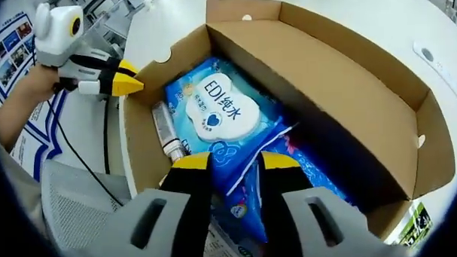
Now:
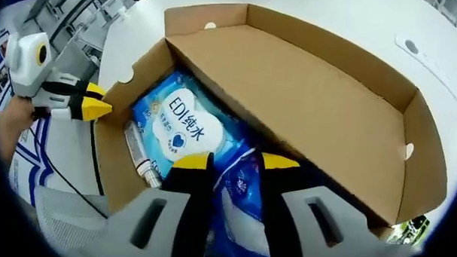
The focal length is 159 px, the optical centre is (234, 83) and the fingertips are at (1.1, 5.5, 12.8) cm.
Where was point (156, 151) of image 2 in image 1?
[187, 130]
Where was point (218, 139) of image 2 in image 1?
[254, 119]
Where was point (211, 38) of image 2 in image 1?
[250, 28]
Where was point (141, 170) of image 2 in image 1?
[167, 149]
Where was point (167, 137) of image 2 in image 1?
[201, 117]
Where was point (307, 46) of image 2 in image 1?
[333, 43]
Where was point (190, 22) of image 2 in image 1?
[230, 13]
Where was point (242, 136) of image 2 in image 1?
[278, 117]
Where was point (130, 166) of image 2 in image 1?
[156, 144]
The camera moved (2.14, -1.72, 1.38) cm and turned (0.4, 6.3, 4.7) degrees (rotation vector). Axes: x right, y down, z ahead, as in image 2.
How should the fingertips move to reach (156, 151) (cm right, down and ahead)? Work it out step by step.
Same point in image 1: (187, 130)
Lens distortion: too large to triangulate
Depth: about 16.0 cm
Right of the camera: about -9.4 cm
Down from the camera: about 8.1 cm
Offset = (right, down, depth) - fingertips = (-9.4, 8.1, 16.0) - (1.1, 5.5, 12.8) = (-10.5, 2.6, 3.2) cm
Between the fingers? no
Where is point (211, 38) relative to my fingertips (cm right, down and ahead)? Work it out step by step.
Same point in image 1: (250, 28)
Lens distortion: small
Corrected for the turn = (250, 28) rotated by (-0.4, -6.3, -4.7) degrees = (228, 29)
Disparity in x = 228 - 211 = 17 px
Pixels from centre = 228 - 234 = -6 px
Depth = (focal length * move right - pixels from centre * move ahead) / disparity = (159 * 2.14 - (-6) * 1.38) / 17 = (340.26 - (-8.28)) / 17 = 348.54 / 17 = 20.5 cm
Right of the camera: about -3.1 cm
Down from the camera: about -5.9 cm
Offset = (right, down, depth) - fingertips = (-3.1, -5.9, 20.5) - (1.1, 5.5, 12.8) = (-4.2, -11.4, 7.7) cm
Between the fingers? no
